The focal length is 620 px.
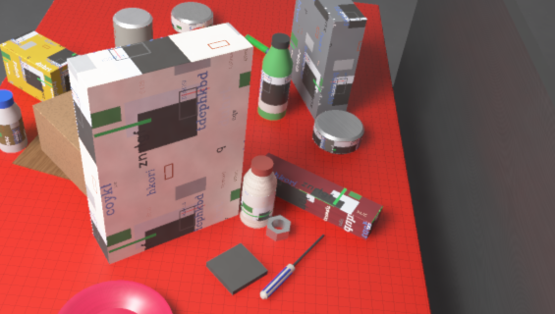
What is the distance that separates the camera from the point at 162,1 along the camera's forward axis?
136.3 centimetres

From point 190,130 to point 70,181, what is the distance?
0.920 feet

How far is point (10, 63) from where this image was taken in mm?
1050

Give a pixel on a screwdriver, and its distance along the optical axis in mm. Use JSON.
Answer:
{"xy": [284, 275], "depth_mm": 821}

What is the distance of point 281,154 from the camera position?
3.358ft

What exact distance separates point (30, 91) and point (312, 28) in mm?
494

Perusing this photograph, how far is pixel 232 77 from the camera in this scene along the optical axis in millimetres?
733

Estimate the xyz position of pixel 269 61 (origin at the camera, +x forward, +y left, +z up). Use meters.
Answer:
(1.021, 0.013, 0.157)

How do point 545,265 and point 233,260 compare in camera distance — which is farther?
point 233,260

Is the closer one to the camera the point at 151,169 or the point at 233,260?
the point at 151,169

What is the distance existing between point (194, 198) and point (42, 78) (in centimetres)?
37.7

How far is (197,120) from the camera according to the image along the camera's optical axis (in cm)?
74.5

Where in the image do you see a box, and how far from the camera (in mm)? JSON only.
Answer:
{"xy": [324, 43], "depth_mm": 1016}

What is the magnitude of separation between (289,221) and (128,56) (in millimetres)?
344

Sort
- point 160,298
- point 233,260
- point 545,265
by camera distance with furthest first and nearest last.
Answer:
1. point 233,260
2. point 160,298
3. point 545,265

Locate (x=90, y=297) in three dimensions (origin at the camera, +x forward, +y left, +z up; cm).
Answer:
(76.0, 23.2, -17.5)

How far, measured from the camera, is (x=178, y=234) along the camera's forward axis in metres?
0.860

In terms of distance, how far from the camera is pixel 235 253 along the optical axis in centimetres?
84.4

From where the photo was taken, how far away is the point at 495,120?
0.906 m
